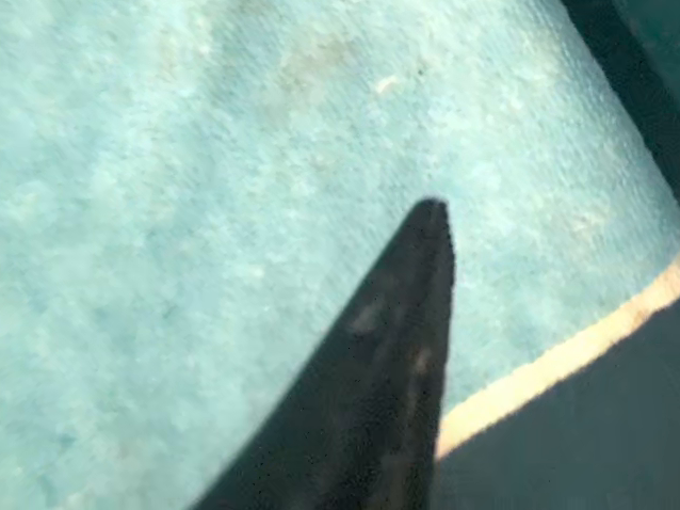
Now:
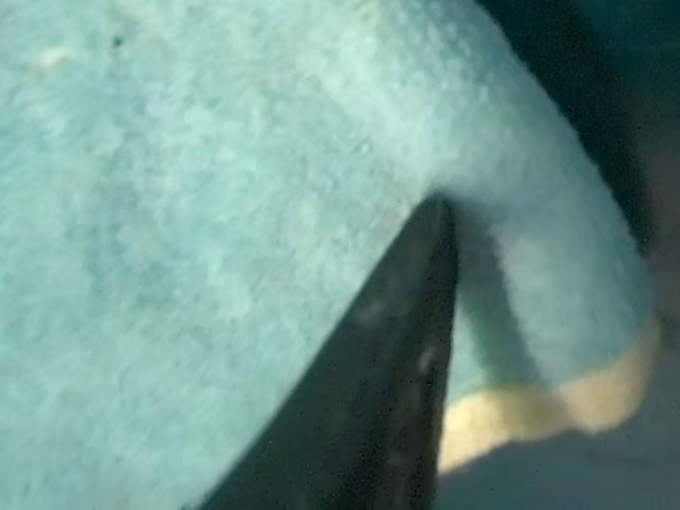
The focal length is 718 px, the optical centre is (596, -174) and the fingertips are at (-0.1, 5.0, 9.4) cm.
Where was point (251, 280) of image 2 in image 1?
[465, 223]
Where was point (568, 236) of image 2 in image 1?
[641, 192]
